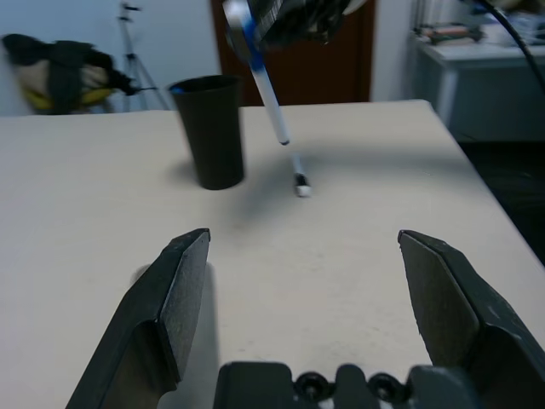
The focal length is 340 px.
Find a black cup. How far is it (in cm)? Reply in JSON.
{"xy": [207, 101], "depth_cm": 32.5}
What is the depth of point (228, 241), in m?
0.304
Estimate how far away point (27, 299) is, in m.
0.263
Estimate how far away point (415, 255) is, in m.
0.106
